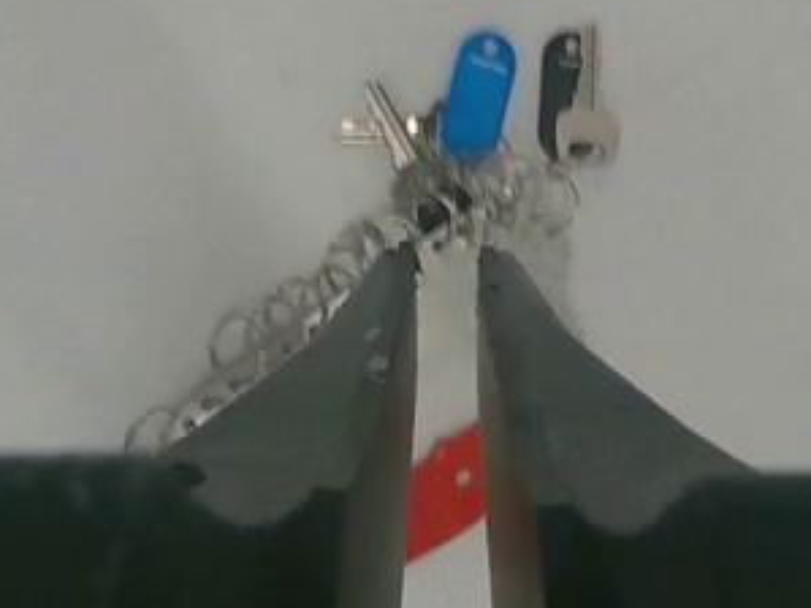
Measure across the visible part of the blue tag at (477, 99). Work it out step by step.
Physical size ≈ 4.8 cm
Edges: (464, 158), (493, 31)
Apparent size = √((493 - 464)² + (158 - 31)²) = 130 px
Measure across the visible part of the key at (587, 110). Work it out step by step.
Physical size ≈ 5.2 cm
Edges: (587, 25), (587, 164)
Apparent size = 164 - 25 = 139 px
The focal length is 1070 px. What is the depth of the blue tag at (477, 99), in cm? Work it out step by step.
Depth = focal length · physical size / apparent size = 1070 · 4.8 / 130 = 39.5 cm
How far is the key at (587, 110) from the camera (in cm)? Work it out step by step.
Depth = focal length · physical size / apparent size = 1070 · 5.2 / 139 = 40.0 cm
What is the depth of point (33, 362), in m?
0.328
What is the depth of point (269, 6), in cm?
36.8
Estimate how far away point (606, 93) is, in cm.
40.2
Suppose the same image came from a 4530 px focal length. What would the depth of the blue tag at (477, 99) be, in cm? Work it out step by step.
Depth = focal length · physical size / apparent size = 4530 · 4.8 / 130 = 167.3 cm
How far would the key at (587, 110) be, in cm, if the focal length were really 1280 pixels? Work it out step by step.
Depth = focal length · physical size / apparent size = 1280 · 5.2 / 139 = 47.9 cm
